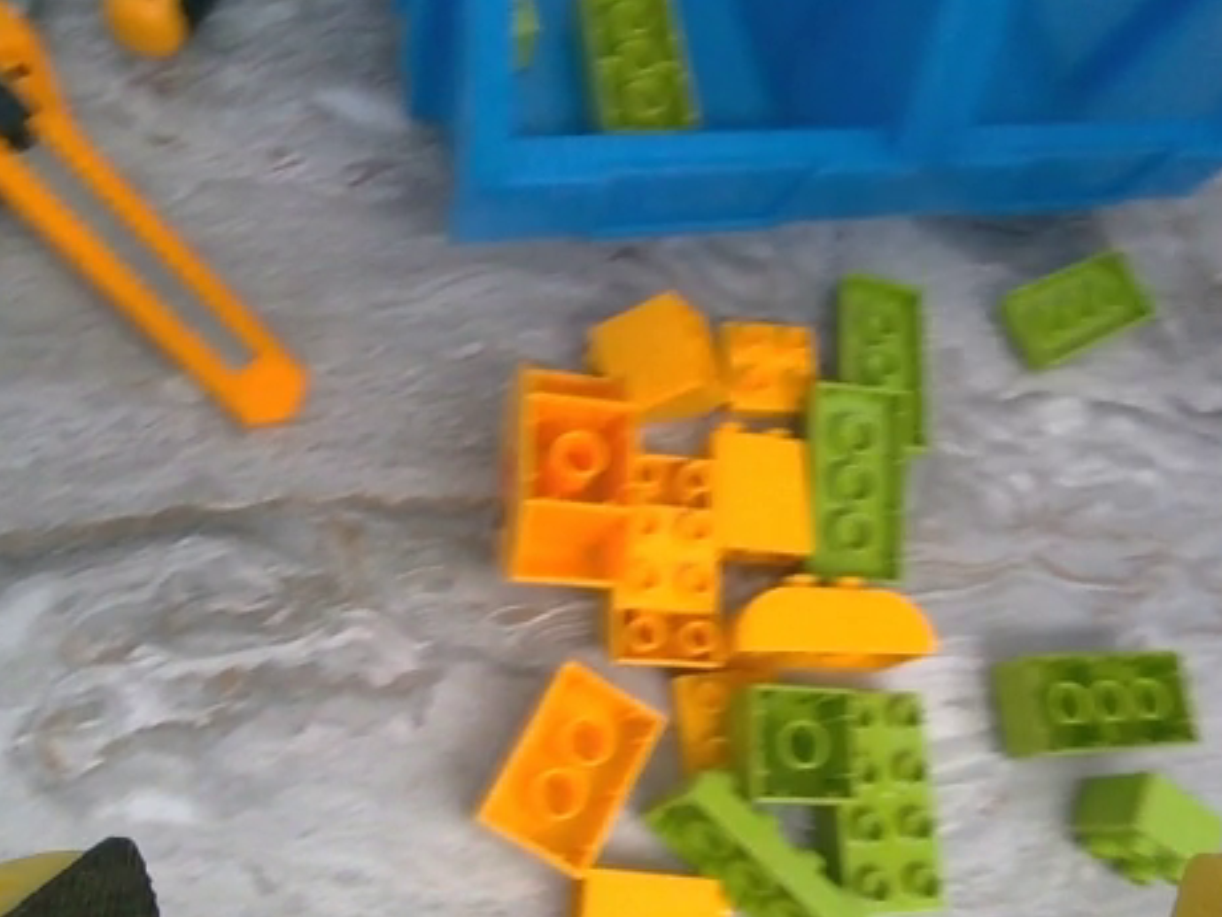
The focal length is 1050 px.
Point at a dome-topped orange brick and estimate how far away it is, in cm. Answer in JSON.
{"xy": [832, 620], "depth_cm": 30.2}
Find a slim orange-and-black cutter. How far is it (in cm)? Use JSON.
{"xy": [81, 213], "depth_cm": 28.6}
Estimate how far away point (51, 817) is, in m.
0.255
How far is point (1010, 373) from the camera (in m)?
0.394
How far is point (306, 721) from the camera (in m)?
0.280
